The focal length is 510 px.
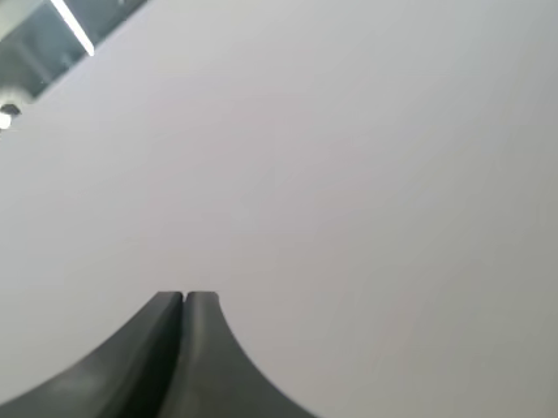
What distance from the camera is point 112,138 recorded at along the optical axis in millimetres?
483

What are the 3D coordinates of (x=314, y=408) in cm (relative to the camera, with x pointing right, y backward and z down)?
(3.2, -47.9, 18.4)

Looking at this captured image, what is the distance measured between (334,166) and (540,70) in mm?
195

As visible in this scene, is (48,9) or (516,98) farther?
(48,9)

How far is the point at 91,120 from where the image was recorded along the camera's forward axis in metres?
0.493

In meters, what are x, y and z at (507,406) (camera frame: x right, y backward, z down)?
(0.224, -0.523, 0.195)

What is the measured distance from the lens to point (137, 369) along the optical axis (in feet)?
0.270

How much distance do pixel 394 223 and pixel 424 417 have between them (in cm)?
20.1

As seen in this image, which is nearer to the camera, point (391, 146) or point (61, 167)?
point (391, 146)

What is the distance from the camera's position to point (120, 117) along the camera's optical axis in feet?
1.597

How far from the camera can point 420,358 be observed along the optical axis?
489 mm

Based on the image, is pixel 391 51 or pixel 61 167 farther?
pixel 61 167

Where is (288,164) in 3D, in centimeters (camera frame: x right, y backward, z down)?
(0.8, -44.1, -3.9)

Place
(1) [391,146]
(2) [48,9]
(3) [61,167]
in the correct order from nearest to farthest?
(1) [391,146], (3) [61,167], (2) [48,9]

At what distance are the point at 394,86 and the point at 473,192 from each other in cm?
11.7

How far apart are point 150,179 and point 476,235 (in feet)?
0.978

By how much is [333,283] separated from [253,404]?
0.382 meters

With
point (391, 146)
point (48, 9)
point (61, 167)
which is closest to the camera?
point (391, 146)

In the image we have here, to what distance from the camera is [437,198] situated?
45.1cm

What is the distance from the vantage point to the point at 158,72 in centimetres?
49.0

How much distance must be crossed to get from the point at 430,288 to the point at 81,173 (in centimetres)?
34.4

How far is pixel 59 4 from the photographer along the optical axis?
8.903 ft

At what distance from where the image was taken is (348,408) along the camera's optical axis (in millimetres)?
486
